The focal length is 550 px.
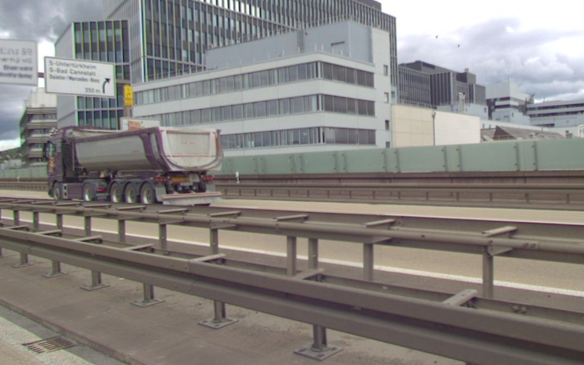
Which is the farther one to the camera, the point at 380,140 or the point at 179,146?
the point at 380,140

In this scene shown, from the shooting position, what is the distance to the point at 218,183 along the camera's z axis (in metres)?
19.5

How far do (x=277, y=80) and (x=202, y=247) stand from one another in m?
59.7

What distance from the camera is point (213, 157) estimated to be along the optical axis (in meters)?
19.0

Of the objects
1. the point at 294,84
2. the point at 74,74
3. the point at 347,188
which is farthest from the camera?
the point at 294,84

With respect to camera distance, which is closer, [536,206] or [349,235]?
[349,235]

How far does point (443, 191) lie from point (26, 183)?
49.3 m

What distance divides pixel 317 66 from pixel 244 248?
183 feet

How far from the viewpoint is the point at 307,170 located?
27.0 m

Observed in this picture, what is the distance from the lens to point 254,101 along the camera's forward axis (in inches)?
2733

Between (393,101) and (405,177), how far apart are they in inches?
2176

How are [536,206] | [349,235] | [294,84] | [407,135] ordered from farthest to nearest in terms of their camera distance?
[407,135] → [294,84] → [536,206] → [349,235]

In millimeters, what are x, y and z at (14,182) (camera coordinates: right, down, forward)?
(-31571, -64, 67069)

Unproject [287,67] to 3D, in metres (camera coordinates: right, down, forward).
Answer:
(-0.43, -13.30, 65.87)

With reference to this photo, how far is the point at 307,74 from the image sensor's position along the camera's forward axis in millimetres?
64164

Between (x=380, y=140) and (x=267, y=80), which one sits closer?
(x=267, y=80)

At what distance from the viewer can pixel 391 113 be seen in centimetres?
7513

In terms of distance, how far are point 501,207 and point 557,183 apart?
2.26 metres

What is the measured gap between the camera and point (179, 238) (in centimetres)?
1102

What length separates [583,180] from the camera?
1709 cm

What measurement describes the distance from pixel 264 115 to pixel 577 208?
5477 cm

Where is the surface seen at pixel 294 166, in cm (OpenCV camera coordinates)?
(19, -77, 2774)

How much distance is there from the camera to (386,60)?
74474 mm
